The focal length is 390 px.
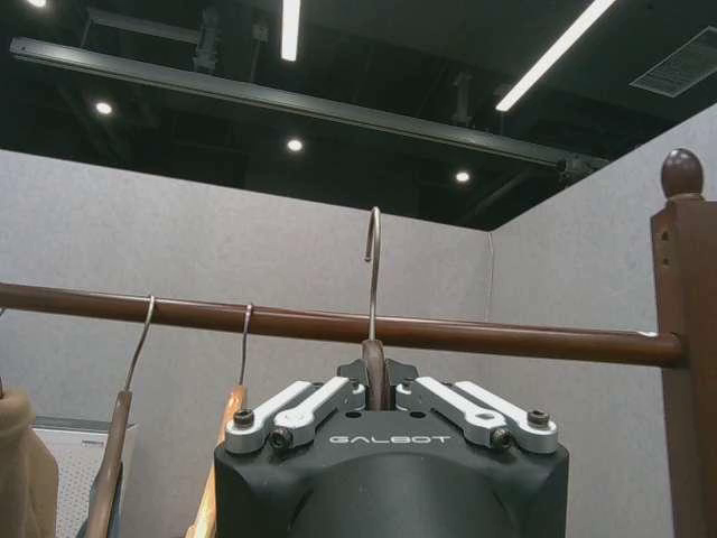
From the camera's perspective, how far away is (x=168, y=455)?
166.7 cm

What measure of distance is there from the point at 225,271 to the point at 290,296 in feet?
1.066

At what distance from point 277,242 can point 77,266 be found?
83.9cm

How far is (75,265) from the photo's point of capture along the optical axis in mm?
1633

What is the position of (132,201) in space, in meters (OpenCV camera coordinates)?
(-1.050, -0.249, 1.805)

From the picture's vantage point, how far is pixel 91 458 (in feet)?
4.451

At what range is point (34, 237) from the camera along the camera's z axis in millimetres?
1656

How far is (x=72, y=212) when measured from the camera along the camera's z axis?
174.9cm

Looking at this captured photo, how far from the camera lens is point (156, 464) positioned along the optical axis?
1.651m

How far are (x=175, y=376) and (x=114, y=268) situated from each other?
1.788 feet

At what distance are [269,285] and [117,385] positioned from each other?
0.734 m

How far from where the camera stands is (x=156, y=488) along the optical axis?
162.8 centimetres

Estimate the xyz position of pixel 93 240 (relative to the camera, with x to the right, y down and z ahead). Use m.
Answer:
(-1.180, -0.063, 1.723)

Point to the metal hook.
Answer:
(371, 280)

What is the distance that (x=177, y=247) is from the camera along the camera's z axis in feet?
5.899
